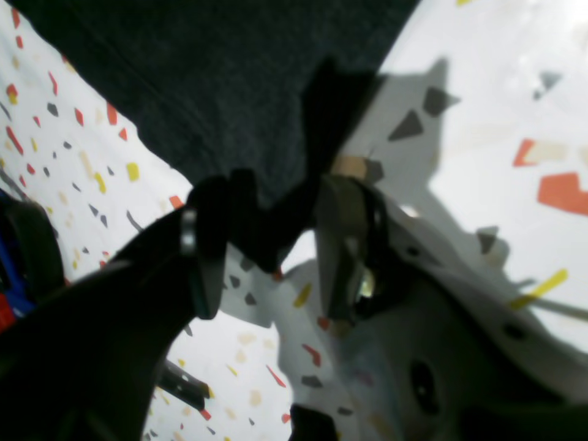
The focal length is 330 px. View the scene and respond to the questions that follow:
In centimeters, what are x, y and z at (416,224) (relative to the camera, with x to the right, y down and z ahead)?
(3.9, 0.1, 10.8)

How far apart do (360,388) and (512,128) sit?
0.374 ft

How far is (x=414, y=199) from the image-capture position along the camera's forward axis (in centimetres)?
10.6

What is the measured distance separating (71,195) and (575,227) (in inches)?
9.59

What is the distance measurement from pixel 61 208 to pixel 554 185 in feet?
0.85

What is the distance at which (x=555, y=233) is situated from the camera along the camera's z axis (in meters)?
0.09

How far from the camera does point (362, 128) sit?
0.342ft

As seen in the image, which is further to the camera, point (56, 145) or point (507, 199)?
point (56, 145)

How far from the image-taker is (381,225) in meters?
0.09

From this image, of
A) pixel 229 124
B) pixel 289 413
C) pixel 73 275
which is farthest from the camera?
pixel 73 275

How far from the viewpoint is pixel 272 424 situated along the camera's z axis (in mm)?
184

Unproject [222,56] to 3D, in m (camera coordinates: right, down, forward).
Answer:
(-0.025, -0.057, 0.116)

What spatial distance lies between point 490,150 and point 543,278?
39mm

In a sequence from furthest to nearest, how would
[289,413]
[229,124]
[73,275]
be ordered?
[73,275]
[289,413]
[229,124]

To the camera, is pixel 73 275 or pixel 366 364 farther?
pixel 73 275

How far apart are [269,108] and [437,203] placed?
0.06 m

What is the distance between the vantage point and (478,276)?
0.338 ft

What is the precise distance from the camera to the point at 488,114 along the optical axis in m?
0.09

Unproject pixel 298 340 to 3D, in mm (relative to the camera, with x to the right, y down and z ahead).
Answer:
(2, 54, 149)

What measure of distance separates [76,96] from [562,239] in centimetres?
20.9

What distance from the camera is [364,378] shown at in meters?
0.14

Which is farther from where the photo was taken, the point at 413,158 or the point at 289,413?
the point at 289,413

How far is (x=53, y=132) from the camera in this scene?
0.19 meters
